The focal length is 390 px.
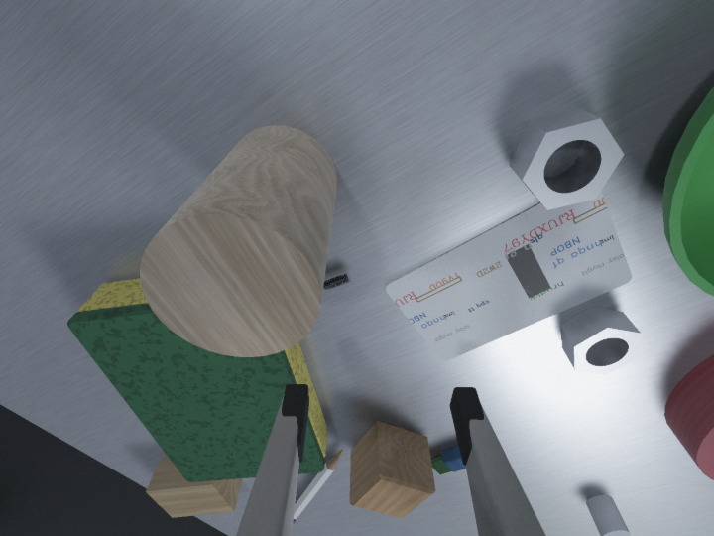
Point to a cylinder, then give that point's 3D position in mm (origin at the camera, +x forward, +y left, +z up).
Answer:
(247, 248), at (77, 22, 4)

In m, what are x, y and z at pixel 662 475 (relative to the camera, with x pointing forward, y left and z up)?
(0.241, -0.189, -0.128)

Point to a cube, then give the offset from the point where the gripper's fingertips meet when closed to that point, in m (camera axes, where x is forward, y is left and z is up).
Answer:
(391, 470), offset (0.067, -0.009, -0.059)

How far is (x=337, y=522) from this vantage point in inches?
11.06

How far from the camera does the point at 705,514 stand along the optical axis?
0.27 m

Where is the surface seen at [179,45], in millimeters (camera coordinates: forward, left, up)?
(114, 52, 65)

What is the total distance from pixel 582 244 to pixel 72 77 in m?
0.18

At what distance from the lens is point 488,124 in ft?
0.41

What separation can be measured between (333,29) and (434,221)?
7.1cm

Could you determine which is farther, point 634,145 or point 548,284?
point 548,284

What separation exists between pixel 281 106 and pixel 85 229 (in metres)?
0.09

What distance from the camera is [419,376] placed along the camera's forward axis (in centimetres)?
19.3

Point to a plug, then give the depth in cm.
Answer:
(448, 461), 22.0 cm

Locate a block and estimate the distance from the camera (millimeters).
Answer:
(190, 494), 224 millimeters

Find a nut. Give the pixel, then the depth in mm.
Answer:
(583, 169), 127 mm

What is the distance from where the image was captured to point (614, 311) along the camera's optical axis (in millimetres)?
167

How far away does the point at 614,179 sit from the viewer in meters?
0.14

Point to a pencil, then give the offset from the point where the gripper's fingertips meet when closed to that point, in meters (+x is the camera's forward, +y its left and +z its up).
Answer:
(315, 484), offset (0.115, 0.033, -0.092)

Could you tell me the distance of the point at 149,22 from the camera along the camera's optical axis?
0.11m

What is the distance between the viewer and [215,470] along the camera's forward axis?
0.646 feet

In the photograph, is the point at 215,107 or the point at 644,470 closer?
the point at 215,107

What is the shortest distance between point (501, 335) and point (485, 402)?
4.9cm

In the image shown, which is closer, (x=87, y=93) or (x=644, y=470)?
(x=87, y=93)
